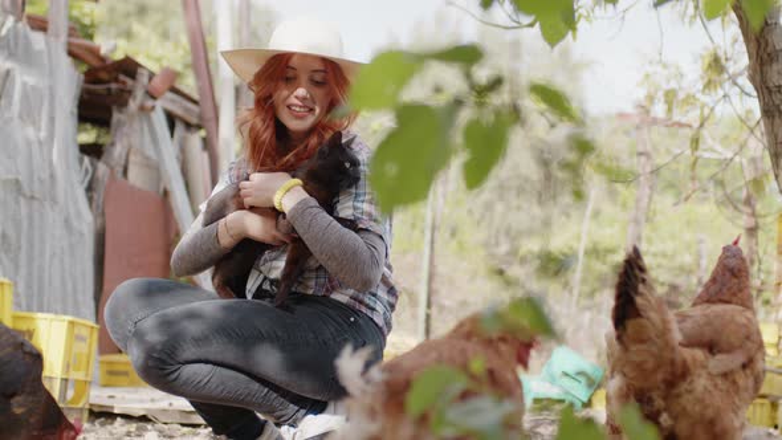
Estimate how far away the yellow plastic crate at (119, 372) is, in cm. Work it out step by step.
Endpoints: (98, 383), (146, 383)
True span ~ 35.5 cm
Span in the image = 146 - 98 = 48 px
Focal length ~ 910 px
Depth = focal length * true span / span in the image = 910 * 35.5 / 48 = 673.0 cm
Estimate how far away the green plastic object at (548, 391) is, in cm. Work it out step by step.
Endpoints: (524, 401), (582, 401)
True span ~ 36.2 cm
Span in the image = 582 - 524 = 58 px
Depth = focal length * true span / span in the image = 910 * 36.2 / 58 = 568.0 cm
